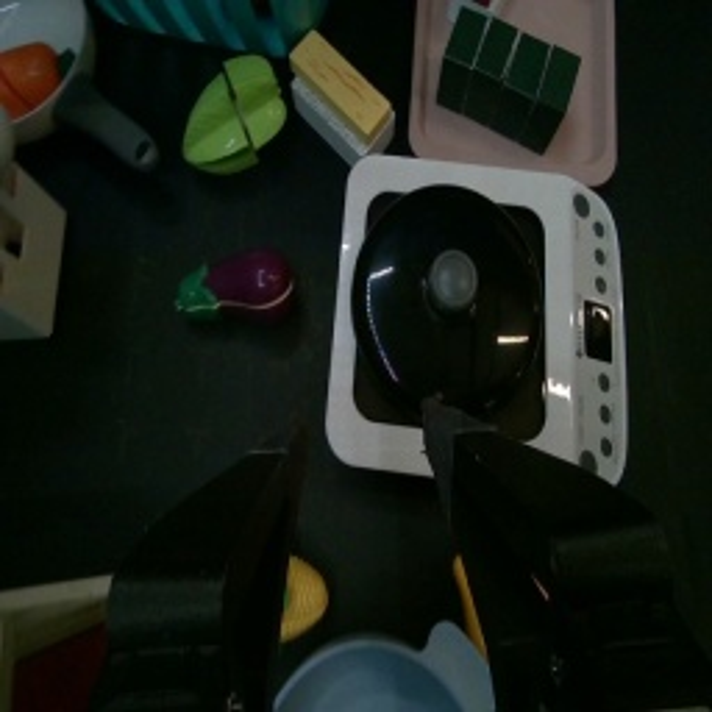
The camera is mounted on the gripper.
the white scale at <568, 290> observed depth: 0.253 m
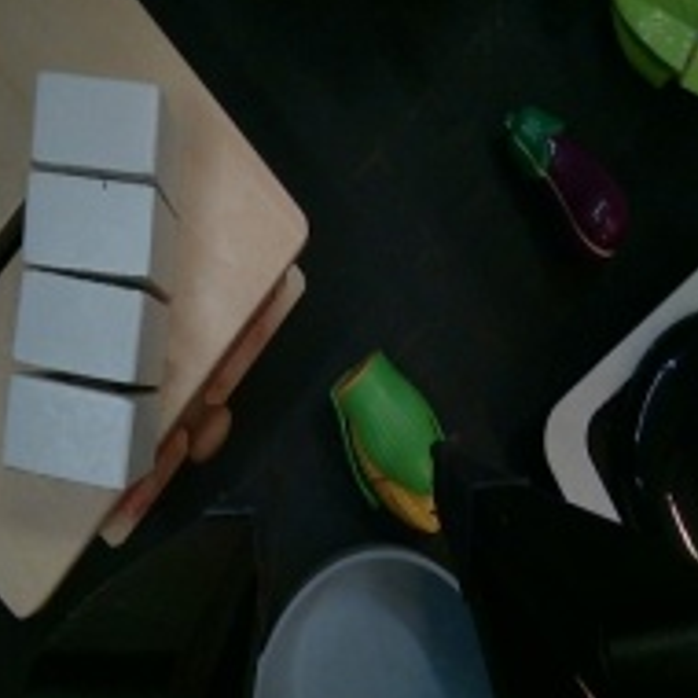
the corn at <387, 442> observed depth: 0.280 m
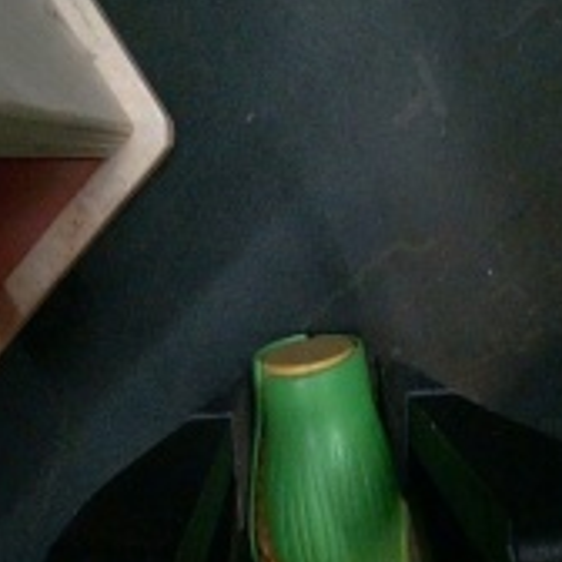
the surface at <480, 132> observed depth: 0.148 m
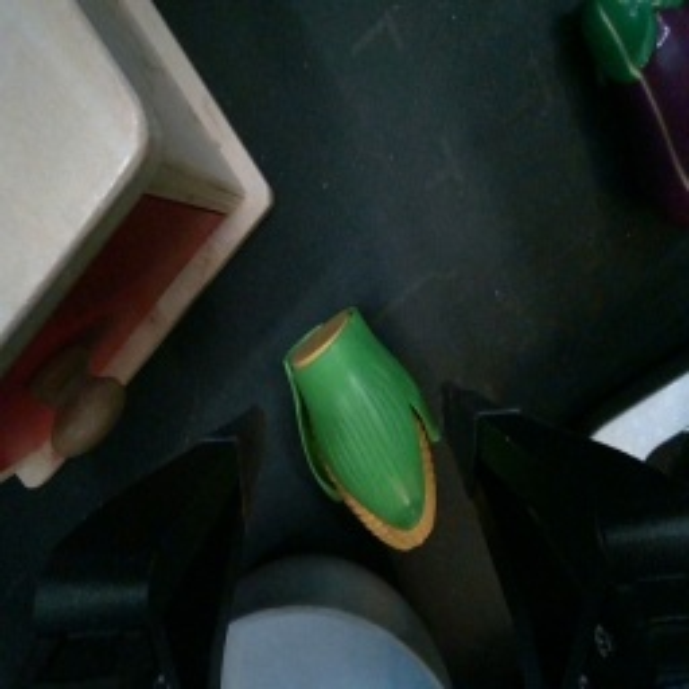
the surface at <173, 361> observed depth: 0.192 m
